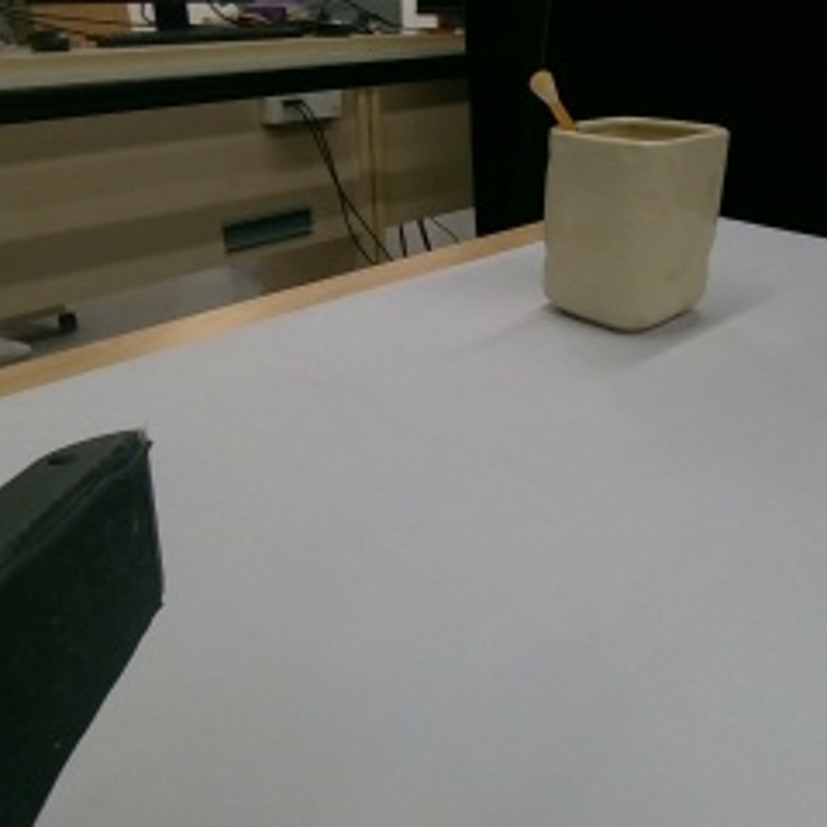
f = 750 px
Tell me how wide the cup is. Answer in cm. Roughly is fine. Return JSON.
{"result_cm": 10}
